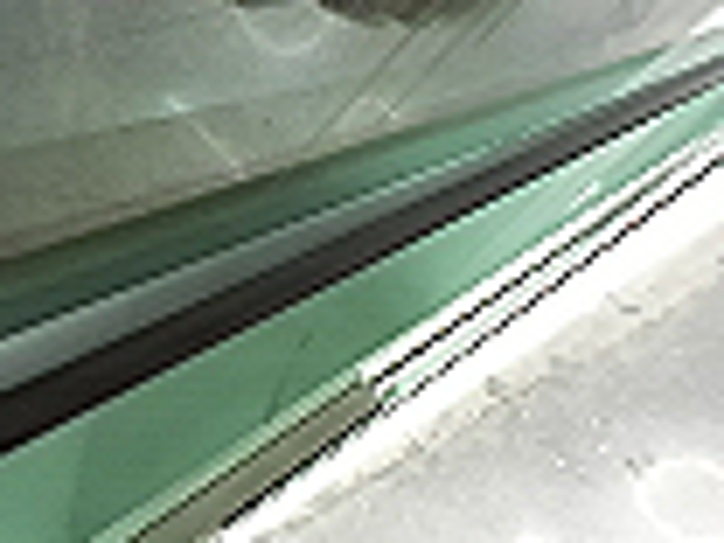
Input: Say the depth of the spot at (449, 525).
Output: about 1.48 m
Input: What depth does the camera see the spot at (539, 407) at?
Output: about 1.22 m
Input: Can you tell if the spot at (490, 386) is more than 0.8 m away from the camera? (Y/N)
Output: Y
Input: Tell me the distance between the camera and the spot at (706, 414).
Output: about 1.03 m
